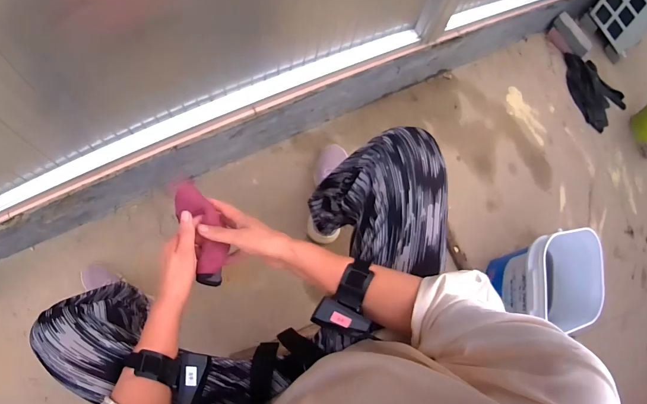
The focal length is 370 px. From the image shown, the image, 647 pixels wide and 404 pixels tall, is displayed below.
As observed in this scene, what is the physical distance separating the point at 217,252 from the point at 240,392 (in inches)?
8.06

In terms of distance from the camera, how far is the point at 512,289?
0.80m

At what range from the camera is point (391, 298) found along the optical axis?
42.3 centimetres

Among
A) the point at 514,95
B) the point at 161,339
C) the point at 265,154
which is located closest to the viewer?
the point at 161,339

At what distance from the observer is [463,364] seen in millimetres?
264

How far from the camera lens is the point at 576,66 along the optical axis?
1161 mm

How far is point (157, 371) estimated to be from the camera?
352 millimetres

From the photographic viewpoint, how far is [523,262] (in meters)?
0.78

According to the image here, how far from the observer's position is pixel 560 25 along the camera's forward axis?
120.1cm

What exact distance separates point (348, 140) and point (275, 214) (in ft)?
0.94

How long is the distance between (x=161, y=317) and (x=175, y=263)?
0.234 ft

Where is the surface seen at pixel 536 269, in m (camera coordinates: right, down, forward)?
(0.483, 0.166, 0.712)

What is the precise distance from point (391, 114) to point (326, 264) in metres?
0.68

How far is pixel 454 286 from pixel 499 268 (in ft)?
1.86

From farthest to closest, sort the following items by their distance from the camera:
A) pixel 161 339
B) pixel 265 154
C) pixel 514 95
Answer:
pixel 514 95 > pixel 265 154 > pixel 161 339

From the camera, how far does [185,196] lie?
50.7 cm

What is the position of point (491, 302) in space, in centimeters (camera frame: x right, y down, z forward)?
(22.4, 13.5, 43.3)

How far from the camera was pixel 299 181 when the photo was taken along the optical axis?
0.91 metres

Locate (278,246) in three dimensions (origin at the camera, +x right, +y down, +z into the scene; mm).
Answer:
(-55, 56, 455)

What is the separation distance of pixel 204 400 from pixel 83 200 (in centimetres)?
52.0

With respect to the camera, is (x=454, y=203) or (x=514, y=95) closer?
(x=454, y=203)
